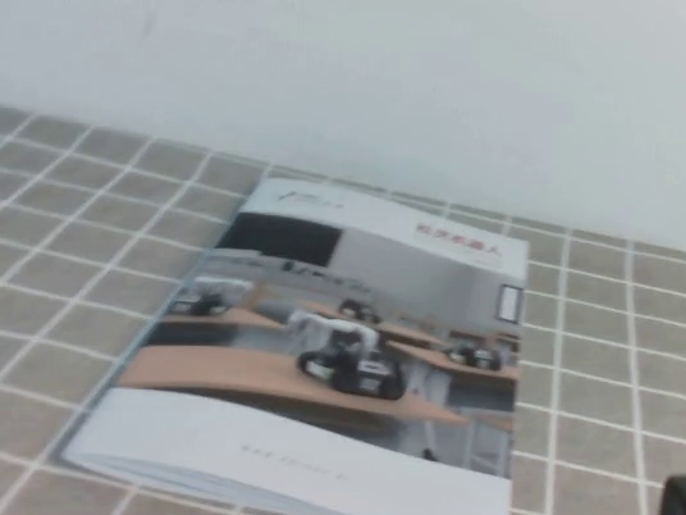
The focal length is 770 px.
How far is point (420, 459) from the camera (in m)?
0.390
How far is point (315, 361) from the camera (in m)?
0.428
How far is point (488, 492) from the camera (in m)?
0.382
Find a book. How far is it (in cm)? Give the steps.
Location: (325, 374)
Edge pixels: (157, 320), (515, 391)
Size in pixels = √((515 − 157)² + (391 − 320)²) = 365 px
True size ≈ 20.6 cm
Depth = focal length × true size ÷ size in pixels = 770 × 20.6 ÷ 365 = 43.5 cm
